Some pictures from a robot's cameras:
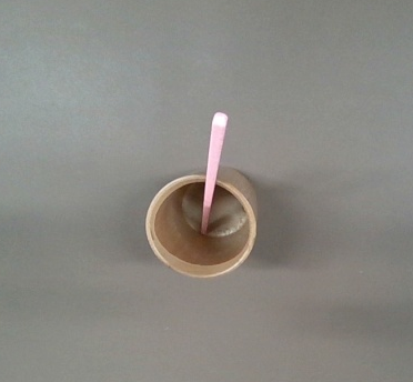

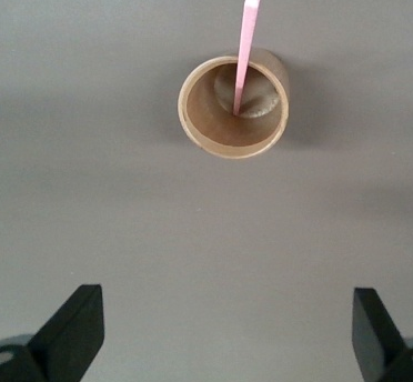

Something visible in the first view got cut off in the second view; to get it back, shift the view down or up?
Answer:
Up
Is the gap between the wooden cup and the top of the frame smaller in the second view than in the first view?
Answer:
Yes
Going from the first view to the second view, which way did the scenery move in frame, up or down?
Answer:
Up
